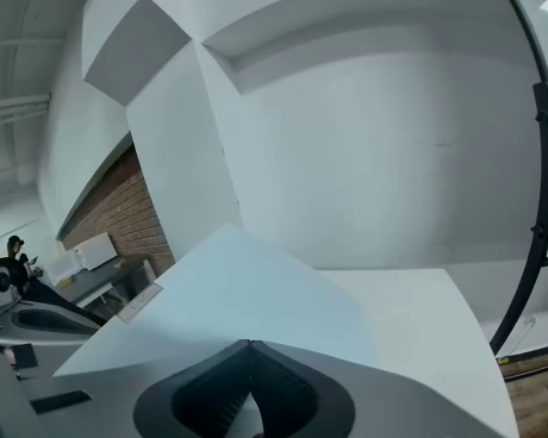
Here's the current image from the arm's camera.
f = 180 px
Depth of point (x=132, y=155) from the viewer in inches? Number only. 34.0
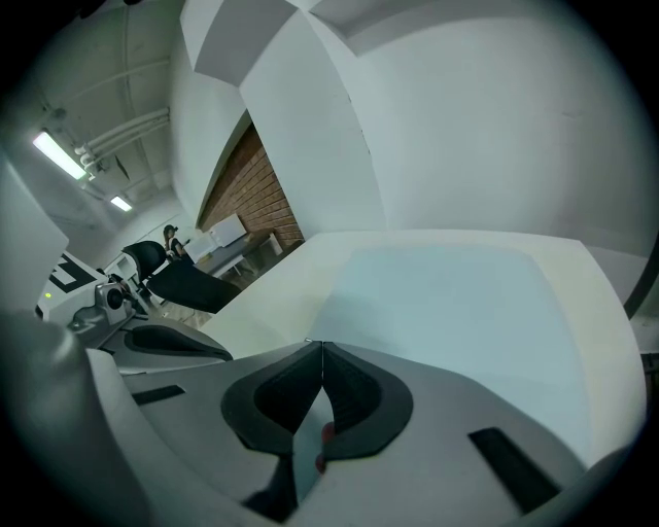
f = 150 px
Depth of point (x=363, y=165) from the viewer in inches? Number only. 14.0
